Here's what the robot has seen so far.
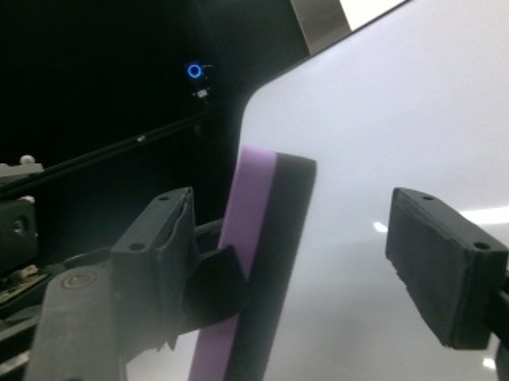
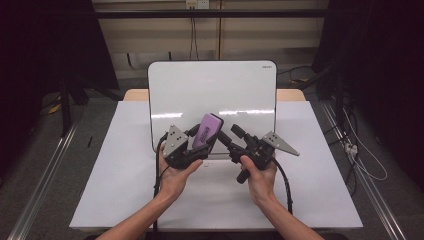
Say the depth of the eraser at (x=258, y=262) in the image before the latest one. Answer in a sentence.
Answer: The eraser at (x=258, y=262) in the image before the latest one has a depth from the camera of 125 mm.
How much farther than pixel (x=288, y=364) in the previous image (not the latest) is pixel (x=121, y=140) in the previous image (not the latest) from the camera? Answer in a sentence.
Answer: Pixel (x=121, y=140) in the previous image (not the latest) is farther from the camera than pixel (x=288, y=364) in the previous image (not the latest) by 1028 mm.
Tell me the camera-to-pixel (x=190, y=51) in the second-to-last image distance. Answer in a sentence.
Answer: The range from the camera to pixel (x=190, y=51) in the second-to-last image is 1337 mm.
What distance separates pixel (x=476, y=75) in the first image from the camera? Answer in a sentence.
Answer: The depth of pixel (x=476, y=75) in the first image is 202 mm.
